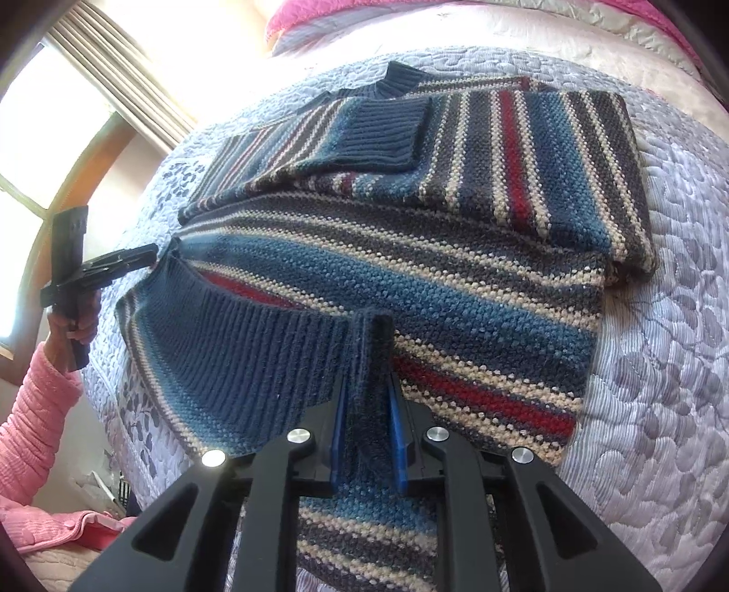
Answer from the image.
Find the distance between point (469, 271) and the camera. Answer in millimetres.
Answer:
133
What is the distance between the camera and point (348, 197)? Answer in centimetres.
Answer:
19
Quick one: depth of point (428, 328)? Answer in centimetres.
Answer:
13
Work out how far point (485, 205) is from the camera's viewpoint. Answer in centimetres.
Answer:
13
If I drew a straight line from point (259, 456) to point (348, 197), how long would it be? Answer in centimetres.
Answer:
17
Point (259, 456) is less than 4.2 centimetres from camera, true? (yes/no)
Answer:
no
